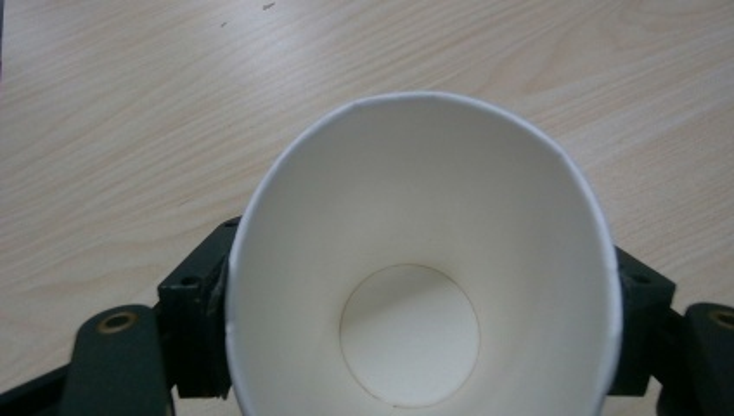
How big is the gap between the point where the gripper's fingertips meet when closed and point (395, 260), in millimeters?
36

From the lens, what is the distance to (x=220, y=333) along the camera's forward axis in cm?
7.0

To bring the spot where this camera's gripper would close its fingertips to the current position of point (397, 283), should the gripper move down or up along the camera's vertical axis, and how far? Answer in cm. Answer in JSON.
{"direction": "down", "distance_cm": 2.2}

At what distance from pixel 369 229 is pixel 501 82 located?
0.129 m

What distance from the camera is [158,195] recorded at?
188mm

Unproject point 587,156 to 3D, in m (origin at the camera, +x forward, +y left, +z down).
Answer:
(0.170, -0.100, -0.023)

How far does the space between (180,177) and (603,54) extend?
0.226 m

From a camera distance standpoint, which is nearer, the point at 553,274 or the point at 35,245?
the point at 553,274

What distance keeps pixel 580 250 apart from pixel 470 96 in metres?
0.137

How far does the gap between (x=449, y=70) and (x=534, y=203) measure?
141 mm

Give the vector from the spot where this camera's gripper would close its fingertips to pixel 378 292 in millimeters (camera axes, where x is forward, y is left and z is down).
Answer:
(35, 5, 26)

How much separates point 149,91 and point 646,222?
0.264m

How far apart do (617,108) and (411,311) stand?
0.139 meters

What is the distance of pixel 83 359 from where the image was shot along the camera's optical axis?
5.5 cm

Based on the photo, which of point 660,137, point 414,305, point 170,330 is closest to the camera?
point 170,330

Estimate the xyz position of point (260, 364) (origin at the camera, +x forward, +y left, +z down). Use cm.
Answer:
(7.3, 2.1, 3.0)

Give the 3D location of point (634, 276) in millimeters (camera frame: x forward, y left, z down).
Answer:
(68, -49, 12)

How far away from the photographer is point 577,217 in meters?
0.072

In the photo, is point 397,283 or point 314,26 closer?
point 397,283

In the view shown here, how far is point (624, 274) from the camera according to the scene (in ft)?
0.226

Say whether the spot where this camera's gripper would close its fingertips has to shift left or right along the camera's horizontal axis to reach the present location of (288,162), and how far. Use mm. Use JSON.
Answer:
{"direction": "left", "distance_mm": 26}

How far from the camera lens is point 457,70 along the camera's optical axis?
0.656 ft

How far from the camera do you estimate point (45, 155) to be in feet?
0.685

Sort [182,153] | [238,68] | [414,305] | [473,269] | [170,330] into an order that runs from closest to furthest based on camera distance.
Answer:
[170,330] < [473,269] < [414,305] < [182,153] < [238,68]

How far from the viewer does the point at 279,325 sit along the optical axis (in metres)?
0.084

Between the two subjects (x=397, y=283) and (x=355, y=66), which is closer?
(x=397, y=283)

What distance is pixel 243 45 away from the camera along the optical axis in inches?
8.97
